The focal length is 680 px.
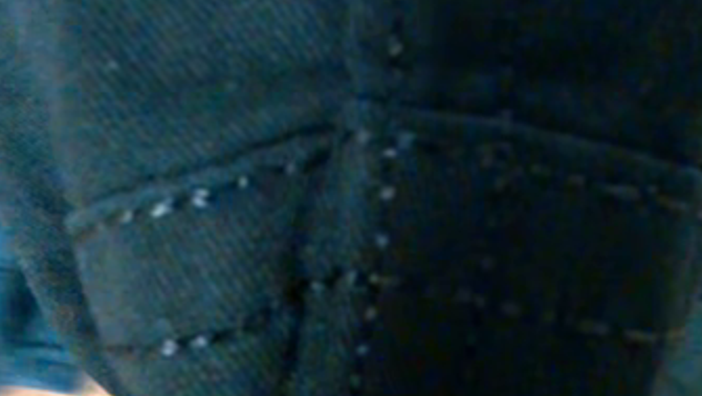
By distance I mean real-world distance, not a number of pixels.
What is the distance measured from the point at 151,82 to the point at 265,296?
0.03m

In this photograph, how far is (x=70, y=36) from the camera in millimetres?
77

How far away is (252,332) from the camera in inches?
3.09

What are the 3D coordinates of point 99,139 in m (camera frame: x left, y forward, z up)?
(0.029, 0.078, 0.007)

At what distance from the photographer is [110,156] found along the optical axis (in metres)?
0.08

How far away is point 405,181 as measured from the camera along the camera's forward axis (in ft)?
0.26

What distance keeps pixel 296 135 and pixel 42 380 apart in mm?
226

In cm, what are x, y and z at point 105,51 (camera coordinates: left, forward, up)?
(2.7, 7.6, 1.6)

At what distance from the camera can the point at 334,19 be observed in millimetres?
78

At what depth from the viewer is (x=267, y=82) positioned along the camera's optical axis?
0.08m

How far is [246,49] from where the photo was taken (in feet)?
0.25

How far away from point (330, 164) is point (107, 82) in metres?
0.03

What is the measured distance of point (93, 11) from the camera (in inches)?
3.00

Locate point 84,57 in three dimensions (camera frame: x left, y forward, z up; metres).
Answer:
(0.030, 0.077, 0.016)

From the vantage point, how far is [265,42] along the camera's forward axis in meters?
0.08
